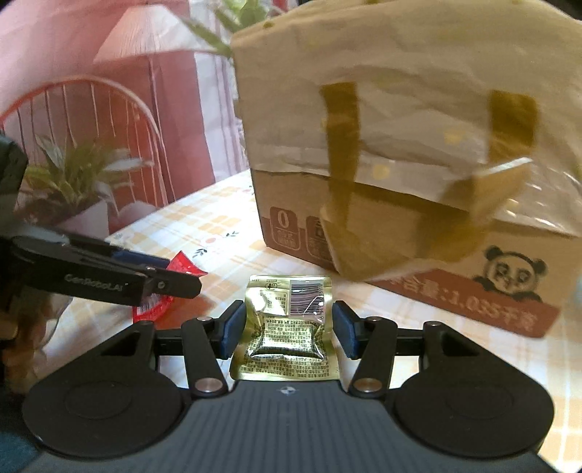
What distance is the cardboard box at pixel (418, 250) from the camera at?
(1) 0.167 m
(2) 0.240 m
(1) 0.167 m
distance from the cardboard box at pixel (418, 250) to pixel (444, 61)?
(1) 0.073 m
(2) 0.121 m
(2) 0.121 m
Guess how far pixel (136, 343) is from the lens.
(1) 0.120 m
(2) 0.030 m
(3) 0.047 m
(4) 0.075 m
(4) 0.075 m
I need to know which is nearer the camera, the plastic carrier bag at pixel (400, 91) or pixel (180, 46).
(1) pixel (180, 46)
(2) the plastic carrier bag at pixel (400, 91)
(2) the plastic carrier bag at pixel (400, 91)
